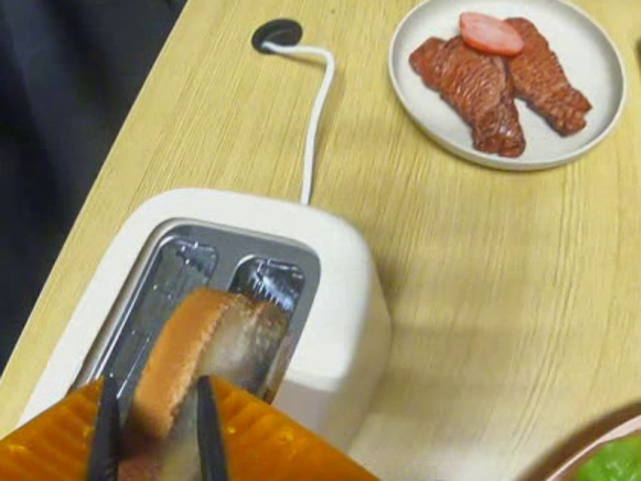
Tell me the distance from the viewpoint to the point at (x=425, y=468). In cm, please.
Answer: roughly 29.2 centimeters
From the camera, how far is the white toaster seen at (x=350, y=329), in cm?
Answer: roughly 17.9 centimeters
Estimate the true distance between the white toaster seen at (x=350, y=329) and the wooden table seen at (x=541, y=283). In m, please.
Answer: roughly 0.207 meters
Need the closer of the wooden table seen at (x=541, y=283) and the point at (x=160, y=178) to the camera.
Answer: the wooden table seen at (x=541, y=283)
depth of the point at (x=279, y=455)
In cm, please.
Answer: roughly 10.4 centimeters
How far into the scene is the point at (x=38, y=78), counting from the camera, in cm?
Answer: roughly 67.5 centimeters
